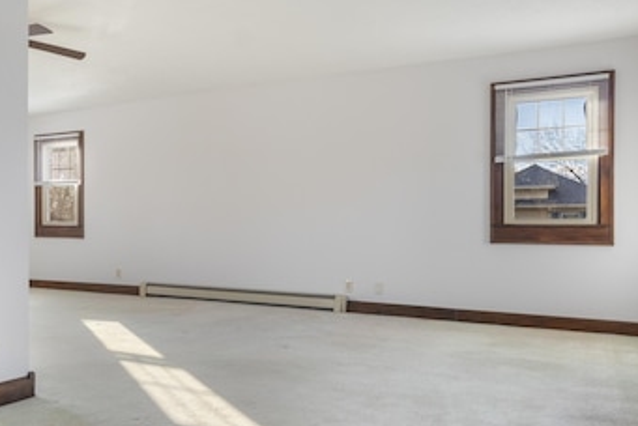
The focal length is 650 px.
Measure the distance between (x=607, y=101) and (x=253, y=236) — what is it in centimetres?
379

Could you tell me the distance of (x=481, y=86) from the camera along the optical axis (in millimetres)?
6634

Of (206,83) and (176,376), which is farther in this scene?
(206,83)

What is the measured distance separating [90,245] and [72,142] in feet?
4.92

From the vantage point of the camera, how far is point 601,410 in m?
3.52

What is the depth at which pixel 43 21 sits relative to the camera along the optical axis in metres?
5.02

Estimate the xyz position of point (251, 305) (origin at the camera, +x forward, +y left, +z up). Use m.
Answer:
(7.32, 0.78, -1.06)

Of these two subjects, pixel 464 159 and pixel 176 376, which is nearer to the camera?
pixel 176 376

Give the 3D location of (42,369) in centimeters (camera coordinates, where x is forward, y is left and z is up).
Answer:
(395, 179, -101)

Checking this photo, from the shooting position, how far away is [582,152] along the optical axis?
6.17m

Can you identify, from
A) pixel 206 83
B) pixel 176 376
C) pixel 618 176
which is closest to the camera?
pixel 176 376

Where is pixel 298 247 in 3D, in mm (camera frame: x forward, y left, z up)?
(7398, 253, -402)

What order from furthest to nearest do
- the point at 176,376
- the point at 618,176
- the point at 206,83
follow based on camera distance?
1. the point at 206,83
2. the point at 618,176
3. the point at 176,376

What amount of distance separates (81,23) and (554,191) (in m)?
4.44

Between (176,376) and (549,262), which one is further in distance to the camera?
(549,262)

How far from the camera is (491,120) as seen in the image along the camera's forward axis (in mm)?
6541

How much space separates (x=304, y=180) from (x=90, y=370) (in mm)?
3920

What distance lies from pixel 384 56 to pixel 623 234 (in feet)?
8.79

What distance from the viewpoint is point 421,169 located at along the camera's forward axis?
6829 mm

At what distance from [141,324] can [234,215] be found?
2241 millimetres

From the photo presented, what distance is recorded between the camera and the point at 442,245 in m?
6.72

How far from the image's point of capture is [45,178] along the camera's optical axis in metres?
9.12

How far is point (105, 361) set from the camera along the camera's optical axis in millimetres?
4216
